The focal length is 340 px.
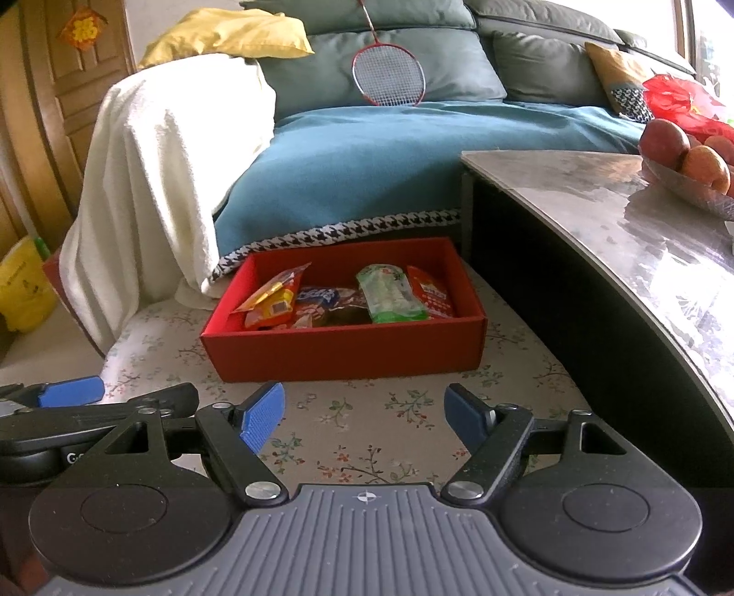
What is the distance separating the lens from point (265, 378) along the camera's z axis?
350 millimetres

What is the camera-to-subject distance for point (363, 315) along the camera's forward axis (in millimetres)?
391

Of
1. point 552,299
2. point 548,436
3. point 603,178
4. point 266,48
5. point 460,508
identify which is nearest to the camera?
point 460,508

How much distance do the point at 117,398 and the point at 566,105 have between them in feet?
4.733

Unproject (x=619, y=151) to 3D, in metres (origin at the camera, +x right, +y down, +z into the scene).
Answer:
(0.500, -0.313, 0.482)

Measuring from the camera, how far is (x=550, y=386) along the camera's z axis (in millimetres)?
311

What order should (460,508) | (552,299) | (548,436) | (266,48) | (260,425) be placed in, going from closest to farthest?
(460,508) → (548,436) → (260,425) → (552,299) → (266,48)

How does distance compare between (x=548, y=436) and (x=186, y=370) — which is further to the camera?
(x=186, y=370)

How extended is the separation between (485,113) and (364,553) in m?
0.826

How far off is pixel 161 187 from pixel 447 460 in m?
0.461

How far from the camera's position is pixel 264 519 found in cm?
4.8

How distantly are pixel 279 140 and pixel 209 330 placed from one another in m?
0.449

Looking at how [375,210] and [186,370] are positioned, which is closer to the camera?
[186,370]

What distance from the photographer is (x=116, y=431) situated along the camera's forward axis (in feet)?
0.222

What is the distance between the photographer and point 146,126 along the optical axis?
32.4cm

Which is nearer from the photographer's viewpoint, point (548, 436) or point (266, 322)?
point (548, 436)

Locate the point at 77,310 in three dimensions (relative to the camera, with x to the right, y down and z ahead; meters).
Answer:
(-0.522, 0.000, 0.459)

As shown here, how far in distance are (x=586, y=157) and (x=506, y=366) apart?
0.374 meters

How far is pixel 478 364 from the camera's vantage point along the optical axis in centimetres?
34.0

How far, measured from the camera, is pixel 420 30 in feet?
2.664

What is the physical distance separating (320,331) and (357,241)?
20.0 centimetres

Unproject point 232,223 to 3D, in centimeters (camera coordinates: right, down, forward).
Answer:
(-18.3, -12.0, 43.9)

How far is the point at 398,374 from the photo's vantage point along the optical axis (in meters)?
0.345
